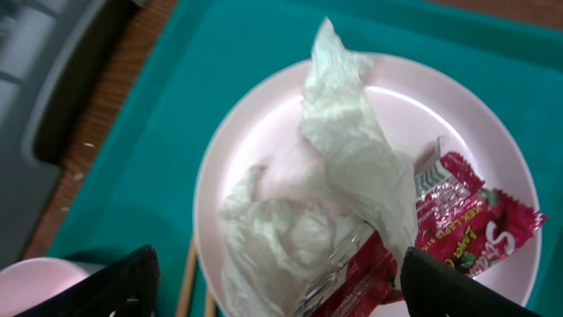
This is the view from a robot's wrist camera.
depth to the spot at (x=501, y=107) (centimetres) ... 18
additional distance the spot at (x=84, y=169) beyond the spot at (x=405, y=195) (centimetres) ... 10
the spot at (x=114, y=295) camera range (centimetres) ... 7
